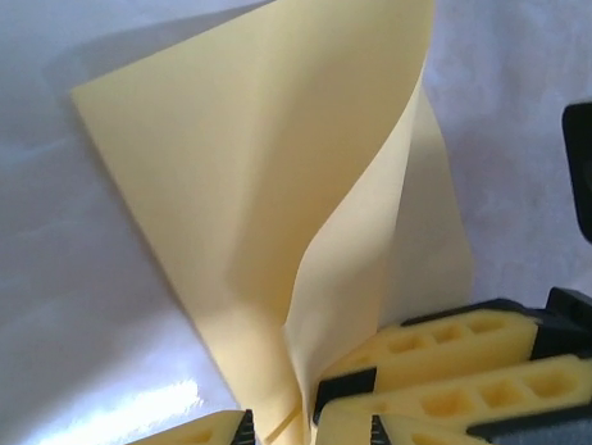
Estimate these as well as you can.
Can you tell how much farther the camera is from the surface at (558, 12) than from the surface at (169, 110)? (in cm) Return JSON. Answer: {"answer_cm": 9.3}
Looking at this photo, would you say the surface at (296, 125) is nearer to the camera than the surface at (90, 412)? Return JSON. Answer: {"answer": false}
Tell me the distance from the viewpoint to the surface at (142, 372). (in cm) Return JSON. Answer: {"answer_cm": 11.0}
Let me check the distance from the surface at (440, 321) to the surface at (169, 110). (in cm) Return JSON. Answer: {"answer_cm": 9.7}
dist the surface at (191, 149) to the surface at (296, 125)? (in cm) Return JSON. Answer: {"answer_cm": 3.0}
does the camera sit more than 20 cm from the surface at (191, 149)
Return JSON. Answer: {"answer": false}
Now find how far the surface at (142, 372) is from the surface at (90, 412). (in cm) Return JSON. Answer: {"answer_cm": 1.3}
